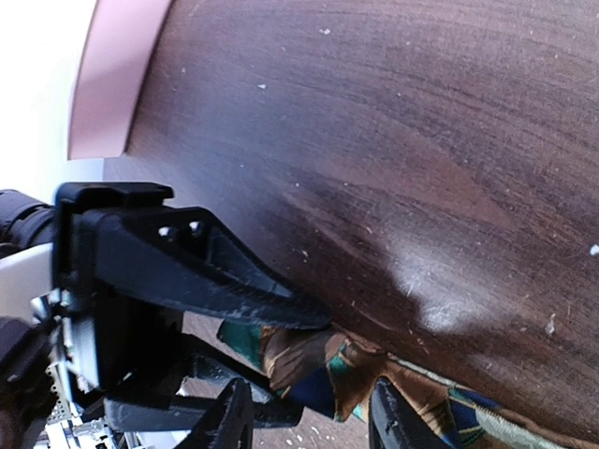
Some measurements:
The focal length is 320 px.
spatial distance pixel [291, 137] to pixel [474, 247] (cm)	9.3
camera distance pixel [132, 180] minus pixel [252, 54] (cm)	18.8
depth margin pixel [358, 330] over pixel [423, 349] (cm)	2.1
